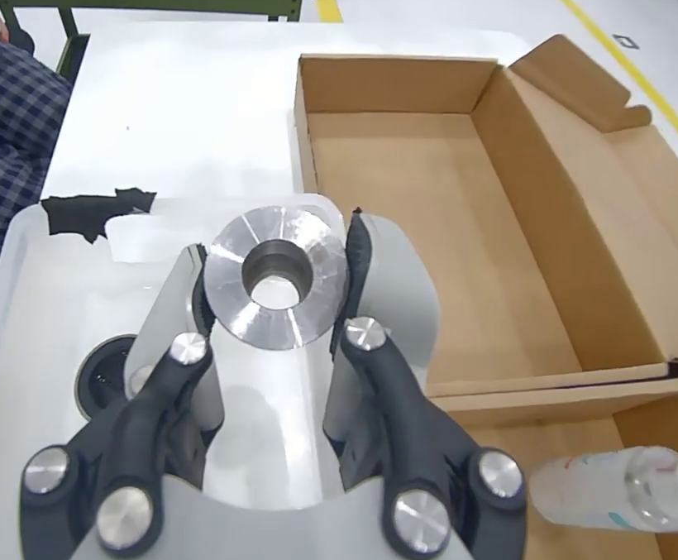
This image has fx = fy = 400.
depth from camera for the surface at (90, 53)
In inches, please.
~16.5 in

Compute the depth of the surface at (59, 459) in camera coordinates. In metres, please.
~0.066 m

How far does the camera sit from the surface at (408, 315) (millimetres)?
~102 mm

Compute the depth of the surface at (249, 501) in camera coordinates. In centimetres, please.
~25.5 cm

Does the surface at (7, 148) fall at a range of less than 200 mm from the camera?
no

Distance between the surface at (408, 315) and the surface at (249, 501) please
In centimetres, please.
~21.6 cm

